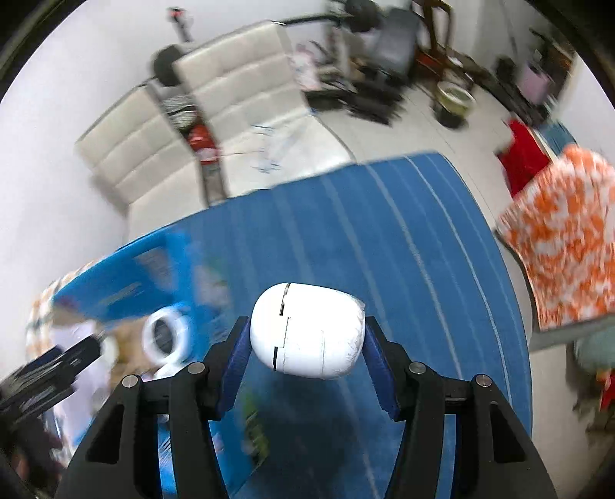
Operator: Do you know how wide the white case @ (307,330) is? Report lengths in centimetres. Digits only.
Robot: 4.9
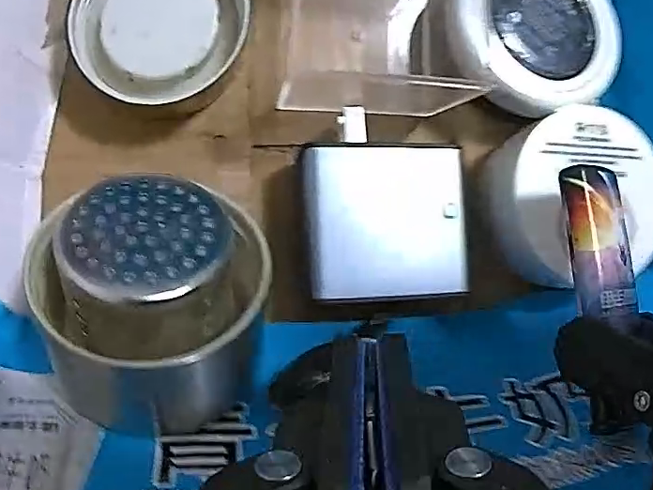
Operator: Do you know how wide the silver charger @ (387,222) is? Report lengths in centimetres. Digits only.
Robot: 5.3
